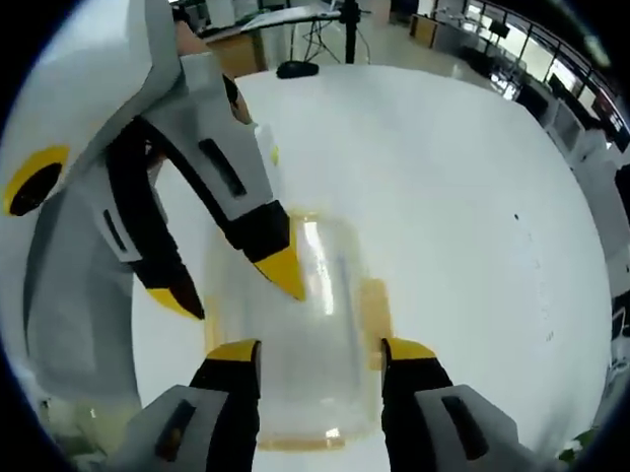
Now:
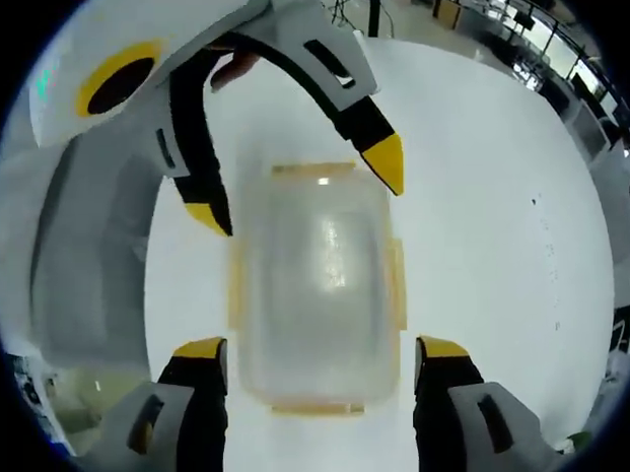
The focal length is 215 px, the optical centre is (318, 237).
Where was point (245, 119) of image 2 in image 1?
hidden
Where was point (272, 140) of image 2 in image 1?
hidden
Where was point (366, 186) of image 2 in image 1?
[338, 225]
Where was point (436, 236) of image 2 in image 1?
[412, 270]
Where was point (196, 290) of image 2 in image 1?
[178, 332]
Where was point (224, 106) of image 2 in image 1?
hidden
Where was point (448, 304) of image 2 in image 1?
[428, 336]
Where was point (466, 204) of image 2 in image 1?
[443, 233]
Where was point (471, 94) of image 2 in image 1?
[447, 114]
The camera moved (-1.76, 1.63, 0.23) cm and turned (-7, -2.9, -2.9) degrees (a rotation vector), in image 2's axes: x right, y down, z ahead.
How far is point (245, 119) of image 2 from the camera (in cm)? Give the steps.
Same point in image 1: hidden, so can't triangulate
Estimated depth: about 27.6 cm
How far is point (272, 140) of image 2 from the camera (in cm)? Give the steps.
Same point in image 1: hidden, so can't triangulate
Estimated depth: about 25.7 cm
